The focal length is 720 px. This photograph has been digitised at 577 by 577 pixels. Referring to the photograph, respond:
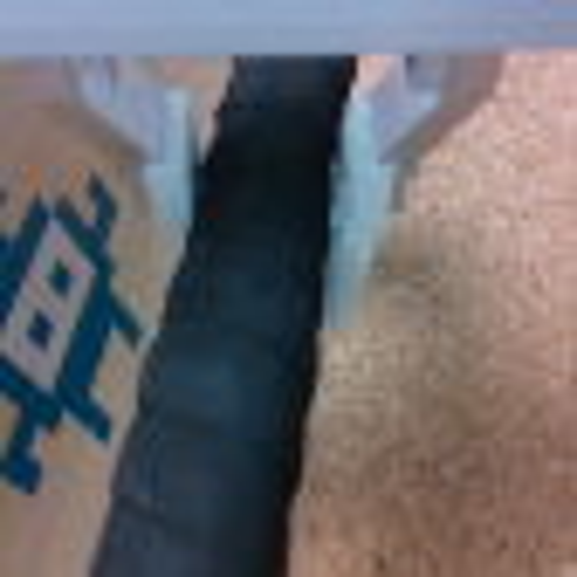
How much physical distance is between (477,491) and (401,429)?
3.4 cm

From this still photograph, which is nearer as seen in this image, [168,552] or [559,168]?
[168,552]

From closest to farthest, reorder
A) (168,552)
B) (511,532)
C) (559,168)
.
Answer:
(168,552) → (511,532) → (559,168)

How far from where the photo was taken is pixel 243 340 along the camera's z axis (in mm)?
140

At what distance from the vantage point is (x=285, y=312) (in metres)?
0.147

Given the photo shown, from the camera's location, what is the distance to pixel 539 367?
26.8cm

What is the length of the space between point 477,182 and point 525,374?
95mm

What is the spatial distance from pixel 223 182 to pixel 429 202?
0.177 m

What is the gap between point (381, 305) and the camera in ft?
0.976

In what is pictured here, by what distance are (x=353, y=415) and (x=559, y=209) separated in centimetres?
12.4

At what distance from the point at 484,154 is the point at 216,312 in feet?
0.721

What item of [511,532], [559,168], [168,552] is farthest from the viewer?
[559,168]

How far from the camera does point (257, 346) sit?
0.460 ft

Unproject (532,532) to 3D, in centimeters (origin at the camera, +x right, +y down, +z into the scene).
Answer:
(7.7, 7.9, 23.7)

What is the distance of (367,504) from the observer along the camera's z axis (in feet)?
0.832

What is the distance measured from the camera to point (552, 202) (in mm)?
306

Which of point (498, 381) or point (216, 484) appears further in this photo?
point (498, 381)

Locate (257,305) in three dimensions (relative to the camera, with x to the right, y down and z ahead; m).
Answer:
(-0.008, 0.003, 0.144)

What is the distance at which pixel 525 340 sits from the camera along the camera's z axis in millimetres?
275

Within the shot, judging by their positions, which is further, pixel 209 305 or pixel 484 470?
pixel 484 470

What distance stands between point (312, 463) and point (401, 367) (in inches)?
1.99

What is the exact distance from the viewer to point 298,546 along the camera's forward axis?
0.821 ft

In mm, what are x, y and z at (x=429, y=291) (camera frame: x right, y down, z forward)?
(55, 1, 295)
